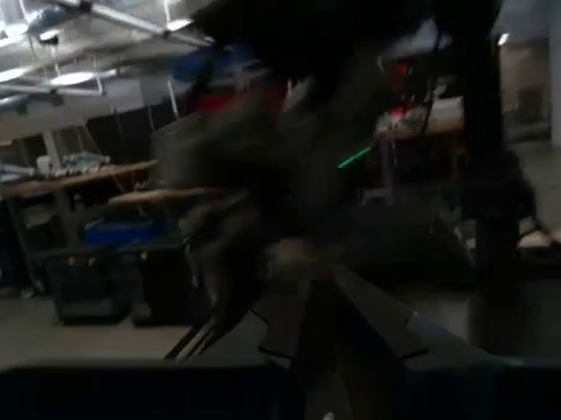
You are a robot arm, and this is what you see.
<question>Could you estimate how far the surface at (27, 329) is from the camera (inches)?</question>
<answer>Looks like 103.0 in.</answer>
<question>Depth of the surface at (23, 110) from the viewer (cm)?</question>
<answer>Maybe 488.2 cm.</answer>
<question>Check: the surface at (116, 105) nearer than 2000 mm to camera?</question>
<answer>no</answer>
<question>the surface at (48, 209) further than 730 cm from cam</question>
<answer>no</answer>
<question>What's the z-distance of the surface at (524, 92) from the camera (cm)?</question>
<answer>Roughly 447.7 cm.</answer>
